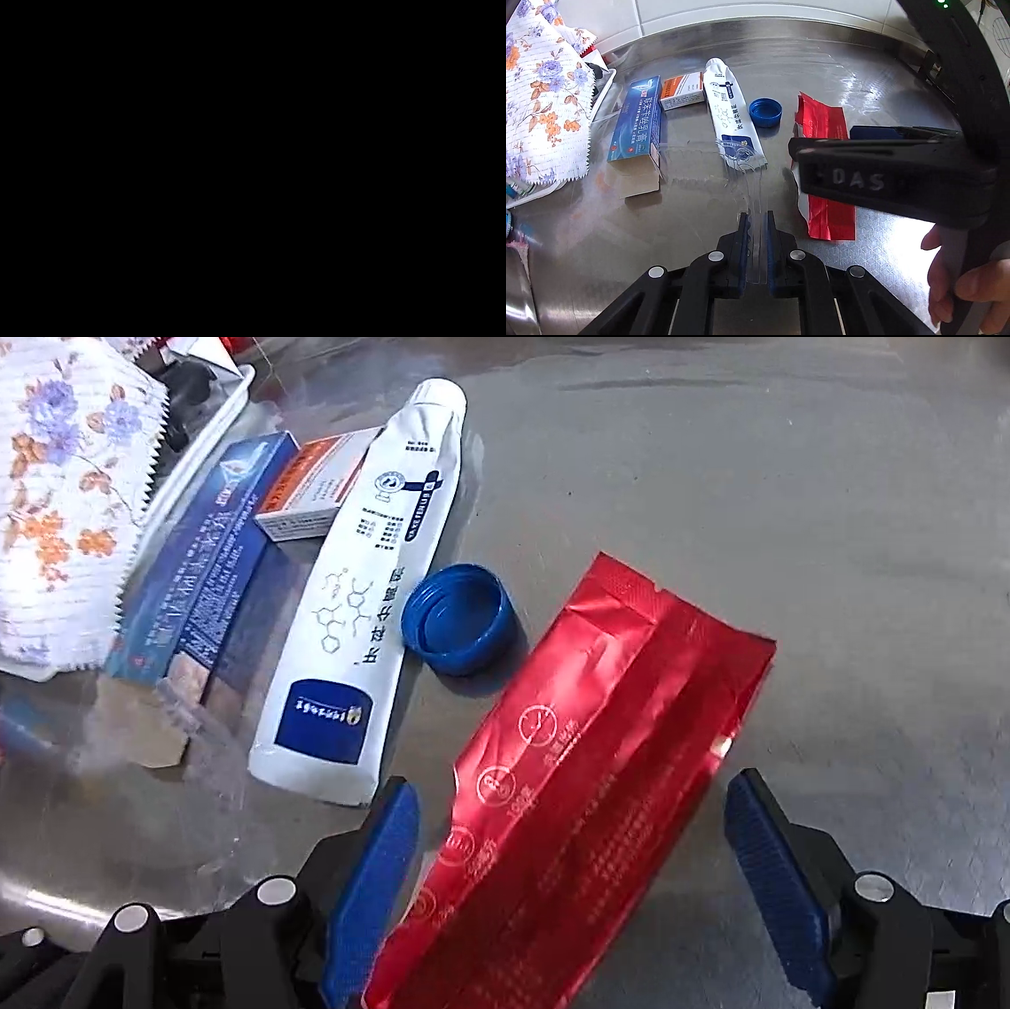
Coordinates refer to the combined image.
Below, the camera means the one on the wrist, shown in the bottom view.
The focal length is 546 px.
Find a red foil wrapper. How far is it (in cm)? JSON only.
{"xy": [577, 839], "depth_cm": 11.6}
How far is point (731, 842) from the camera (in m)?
0.11
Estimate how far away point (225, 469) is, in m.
0.20
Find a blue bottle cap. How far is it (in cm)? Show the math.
Pixel: (462, 617)
Edges: (440, 570), (476, 680)
Span in the image = √((476 - 440)² + (680 - 570)²) = 116 px
Real span ≈ 3.4 cm
Depth = focal length × real span / span in the image = 546 × 3.4 / 116 = 16.0 cm
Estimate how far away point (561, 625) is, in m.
0.13
